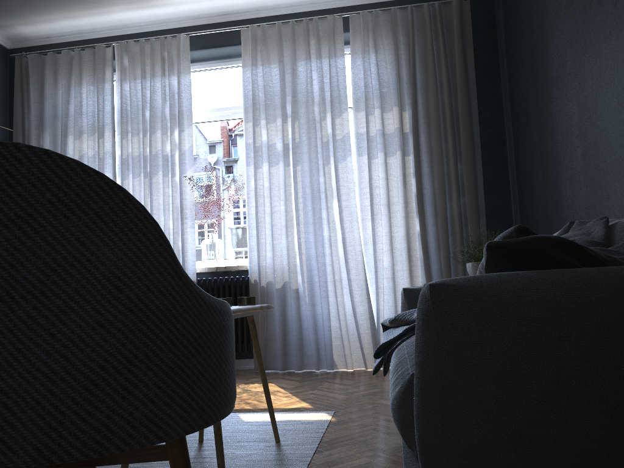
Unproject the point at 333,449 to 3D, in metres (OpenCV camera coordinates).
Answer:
(0.08, 0.77, 2.01)

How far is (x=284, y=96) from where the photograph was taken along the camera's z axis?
14.1 feet

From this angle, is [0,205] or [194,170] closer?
[0,205]

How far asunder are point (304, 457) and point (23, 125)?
13.4ft

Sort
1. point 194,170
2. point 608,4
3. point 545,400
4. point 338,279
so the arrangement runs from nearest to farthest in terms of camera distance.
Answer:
point 545,400 → point 608,4 → point 338,279 → point 194,170

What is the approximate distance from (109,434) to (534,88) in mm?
3304

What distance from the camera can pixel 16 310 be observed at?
2.49 feet

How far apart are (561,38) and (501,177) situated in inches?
59.0

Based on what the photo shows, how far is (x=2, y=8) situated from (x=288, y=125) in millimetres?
2514

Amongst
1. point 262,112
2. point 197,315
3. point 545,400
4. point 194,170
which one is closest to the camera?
point 545,400

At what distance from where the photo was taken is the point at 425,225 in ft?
13.2

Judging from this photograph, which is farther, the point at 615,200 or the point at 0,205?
the point at 615,200

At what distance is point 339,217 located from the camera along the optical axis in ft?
13.7

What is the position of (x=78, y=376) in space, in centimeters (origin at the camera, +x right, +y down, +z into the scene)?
(-34, 19, 78)

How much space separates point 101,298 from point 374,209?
3.40m

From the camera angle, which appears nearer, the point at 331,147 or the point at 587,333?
the point at 587,333

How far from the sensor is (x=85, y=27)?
15.5 feet

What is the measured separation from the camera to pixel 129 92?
455 cm

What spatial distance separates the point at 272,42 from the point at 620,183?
9.95ft

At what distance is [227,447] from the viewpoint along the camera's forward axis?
2087 mm

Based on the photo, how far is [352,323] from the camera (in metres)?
4.08

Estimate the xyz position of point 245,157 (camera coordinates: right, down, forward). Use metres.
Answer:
(-0.54, -0.68, 4.34)

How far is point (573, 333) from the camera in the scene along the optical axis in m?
0.80
